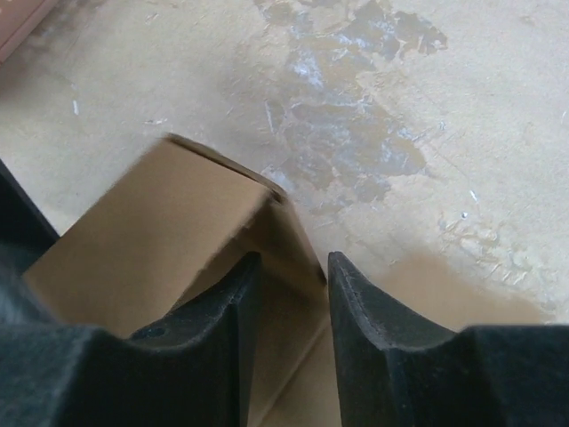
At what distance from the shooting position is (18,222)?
0.119m

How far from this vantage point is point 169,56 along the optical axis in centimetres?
23.7

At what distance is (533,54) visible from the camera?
232mm

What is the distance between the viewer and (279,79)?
0.231m

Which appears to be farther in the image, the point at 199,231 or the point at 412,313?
the point at 199,231

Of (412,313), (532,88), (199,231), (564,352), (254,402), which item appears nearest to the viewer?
(564,352)

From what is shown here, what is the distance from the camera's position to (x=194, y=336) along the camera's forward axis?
71mm

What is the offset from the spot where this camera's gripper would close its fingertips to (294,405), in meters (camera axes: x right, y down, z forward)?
(0.001, 0.075, 0.035)

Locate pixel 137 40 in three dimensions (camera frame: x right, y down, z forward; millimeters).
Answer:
(-90, -106, 241)

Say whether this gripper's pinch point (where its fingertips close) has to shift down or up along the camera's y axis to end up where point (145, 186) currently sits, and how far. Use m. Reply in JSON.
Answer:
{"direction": "up", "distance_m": 0.026}

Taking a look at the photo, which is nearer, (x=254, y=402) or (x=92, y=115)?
(x=254, y=402)

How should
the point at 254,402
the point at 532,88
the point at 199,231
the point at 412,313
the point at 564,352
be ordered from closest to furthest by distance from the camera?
the point at 564,352, the point at 412,313, the point at 199,231, the point at 254,402, the point at 532,88

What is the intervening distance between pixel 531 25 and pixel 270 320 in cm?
24.1

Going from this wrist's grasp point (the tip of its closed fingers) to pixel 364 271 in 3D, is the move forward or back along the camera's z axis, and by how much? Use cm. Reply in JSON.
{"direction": "forward", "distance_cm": 5.1}

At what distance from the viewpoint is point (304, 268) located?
0.656 feet

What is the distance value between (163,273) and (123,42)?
19.6 centimetres

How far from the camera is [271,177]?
0.707 ft

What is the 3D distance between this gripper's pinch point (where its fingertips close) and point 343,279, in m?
0.042

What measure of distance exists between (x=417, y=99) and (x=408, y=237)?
8.4cm

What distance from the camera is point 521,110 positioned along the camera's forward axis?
22.2 centimetres

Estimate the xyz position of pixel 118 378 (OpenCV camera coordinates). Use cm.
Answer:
(-1.7, 1.7, 4.0)

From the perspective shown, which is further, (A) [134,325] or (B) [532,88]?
(B) [532,88]

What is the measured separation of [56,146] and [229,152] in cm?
9.9

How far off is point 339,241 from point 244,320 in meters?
0.112

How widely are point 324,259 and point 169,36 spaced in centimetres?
16.6

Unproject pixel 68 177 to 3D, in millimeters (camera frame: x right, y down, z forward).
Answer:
(-120, -20, 218)

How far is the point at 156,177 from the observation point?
0.117 m
